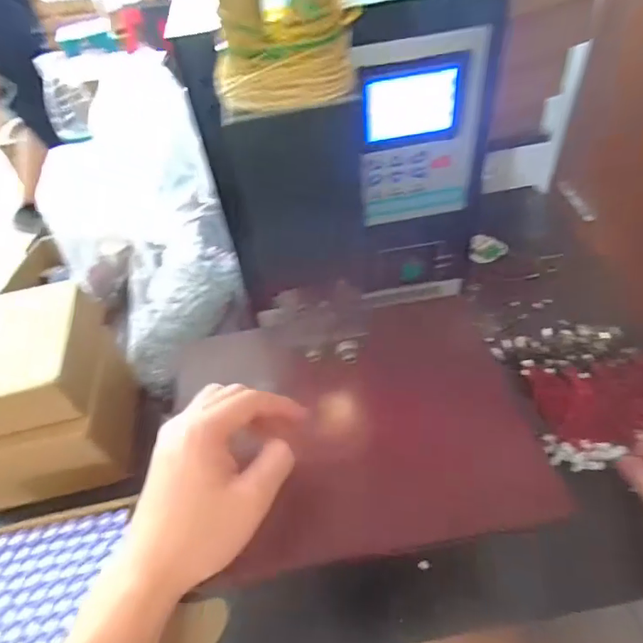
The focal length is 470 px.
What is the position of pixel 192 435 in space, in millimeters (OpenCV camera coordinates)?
(-76, 67, 280)

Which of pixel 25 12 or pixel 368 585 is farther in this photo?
pixel 25 12

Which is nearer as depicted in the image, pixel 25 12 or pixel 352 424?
pixel 352 424

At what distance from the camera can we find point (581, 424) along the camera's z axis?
47.5 centimetres

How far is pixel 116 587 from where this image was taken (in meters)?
0.251

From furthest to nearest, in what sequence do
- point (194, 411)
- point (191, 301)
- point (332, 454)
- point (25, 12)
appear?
point (25, 12), point (191, 301), point (332, 454), point (194, 411)

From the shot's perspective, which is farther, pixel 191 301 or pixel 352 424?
pixel 191 301

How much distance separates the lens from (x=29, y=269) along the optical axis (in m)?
1.206

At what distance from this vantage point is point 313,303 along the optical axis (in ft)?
1.521

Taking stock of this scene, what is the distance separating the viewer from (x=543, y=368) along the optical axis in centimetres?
51.8

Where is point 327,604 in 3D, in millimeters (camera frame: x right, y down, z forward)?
(5, 243, 411)

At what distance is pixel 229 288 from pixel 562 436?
371 millimetres

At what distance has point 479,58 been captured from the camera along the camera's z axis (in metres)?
0.340

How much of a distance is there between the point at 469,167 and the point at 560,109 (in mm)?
846

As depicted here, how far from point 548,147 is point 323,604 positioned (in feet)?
3.556

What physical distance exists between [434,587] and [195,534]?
246 millimetres

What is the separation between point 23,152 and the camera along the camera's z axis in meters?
2.382

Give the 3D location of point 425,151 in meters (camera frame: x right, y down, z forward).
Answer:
(0.085, -0.140, 0.385)

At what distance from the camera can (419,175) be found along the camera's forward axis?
1.310 ft

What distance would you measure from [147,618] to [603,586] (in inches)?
13.99

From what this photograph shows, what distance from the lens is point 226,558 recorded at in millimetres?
271

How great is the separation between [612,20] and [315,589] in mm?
1036

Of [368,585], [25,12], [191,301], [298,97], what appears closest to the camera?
[298,97]
